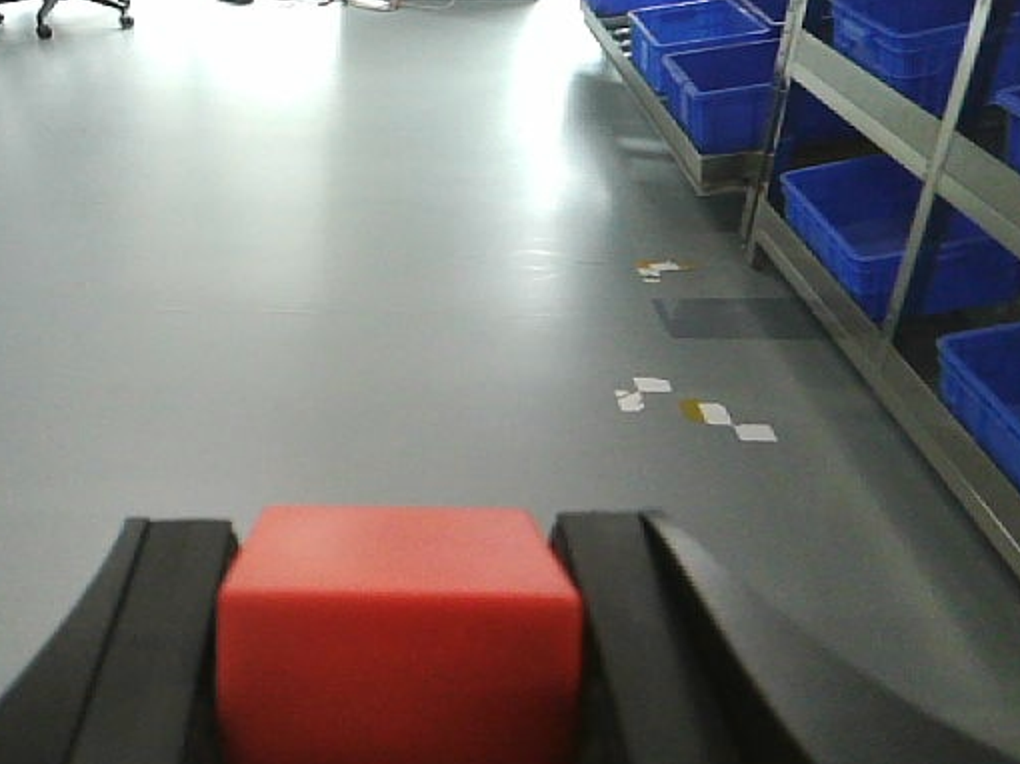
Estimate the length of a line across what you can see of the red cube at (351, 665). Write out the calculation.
Physical span ≈ 3.3 cm
Endpoints: (219, 665), (581, 665)
Span in pixels = 581 - 219 = 362 px
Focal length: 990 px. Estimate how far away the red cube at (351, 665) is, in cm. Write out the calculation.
Distance = focal length * physical span / span in pixels = 990 * 3.3 / 362 = 9.0 cm
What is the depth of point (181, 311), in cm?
216.7
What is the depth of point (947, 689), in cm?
130.6
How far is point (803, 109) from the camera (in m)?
2.197
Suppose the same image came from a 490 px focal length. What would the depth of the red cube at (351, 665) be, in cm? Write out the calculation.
Distance = focal length * physical span / span in pixels = 490 * 3.3 / 362 = 4.5 cm
